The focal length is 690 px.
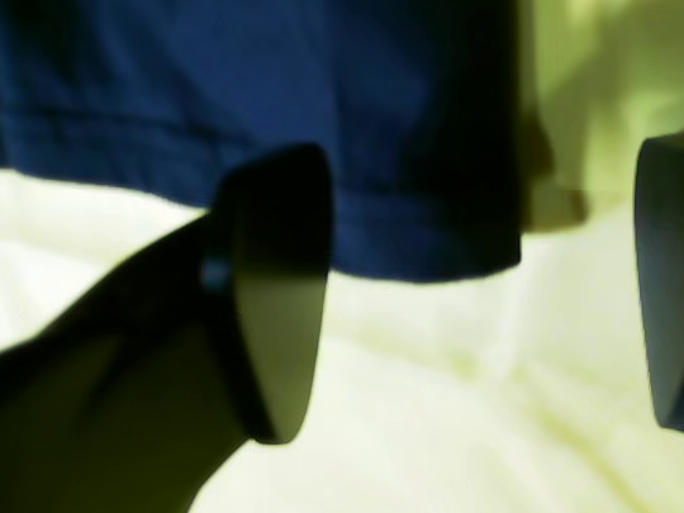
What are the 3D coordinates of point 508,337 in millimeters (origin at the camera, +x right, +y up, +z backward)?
(37, -18, -150)

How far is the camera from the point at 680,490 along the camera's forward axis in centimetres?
14.2

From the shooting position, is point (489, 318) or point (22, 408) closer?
point (22, 408)

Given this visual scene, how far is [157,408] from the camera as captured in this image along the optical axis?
84mm

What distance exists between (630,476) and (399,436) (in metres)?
0.06

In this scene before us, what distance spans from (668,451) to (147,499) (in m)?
0.11

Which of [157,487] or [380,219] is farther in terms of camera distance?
[380,219]

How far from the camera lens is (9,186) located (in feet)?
0.81

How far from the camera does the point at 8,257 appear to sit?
0.891ft

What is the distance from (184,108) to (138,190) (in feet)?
0.11

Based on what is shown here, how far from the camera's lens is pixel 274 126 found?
15.6 cm

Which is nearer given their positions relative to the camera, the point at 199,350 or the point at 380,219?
the point at 199,350

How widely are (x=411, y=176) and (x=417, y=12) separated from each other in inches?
1.19

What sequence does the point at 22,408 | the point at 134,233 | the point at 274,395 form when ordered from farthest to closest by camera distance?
1. the point at 134,233
2. the point at 274,395
3. the point at 22,408

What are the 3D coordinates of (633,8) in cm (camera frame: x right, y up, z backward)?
(4.7, 4.1, -10.3)

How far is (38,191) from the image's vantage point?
0.781 feet

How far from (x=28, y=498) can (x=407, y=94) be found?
0.275ft

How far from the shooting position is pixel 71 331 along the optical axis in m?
0.08

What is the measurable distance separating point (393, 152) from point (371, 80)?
0.01 meters

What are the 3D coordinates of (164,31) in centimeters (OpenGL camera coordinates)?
(-4.0, 5.3, -17.0)

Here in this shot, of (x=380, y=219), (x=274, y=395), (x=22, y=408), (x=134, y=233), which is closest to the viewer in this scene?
(x=22, y=408)

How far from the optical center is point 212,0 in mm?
154

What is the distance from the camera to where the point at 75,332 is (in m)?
0.08
